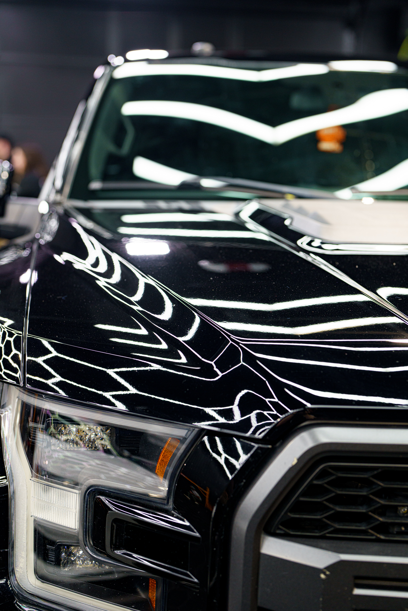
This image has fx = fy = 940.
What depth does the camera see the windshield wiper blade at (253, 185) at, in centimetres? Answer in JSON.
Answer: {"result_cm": 295.2}
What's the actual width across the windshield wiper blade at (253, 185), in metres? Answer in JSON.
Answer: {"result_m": 0.027}
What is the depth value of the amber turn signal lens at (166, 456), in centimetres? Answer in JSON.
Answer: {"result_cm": 193.1}
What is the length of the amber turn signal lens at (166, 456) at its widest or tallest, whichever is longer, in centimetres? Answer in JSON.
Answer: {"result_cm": 8.6}
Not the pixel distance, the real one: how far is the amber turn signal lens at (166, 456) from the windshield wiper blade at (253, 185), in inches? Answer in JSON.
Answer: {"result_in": 49.3}
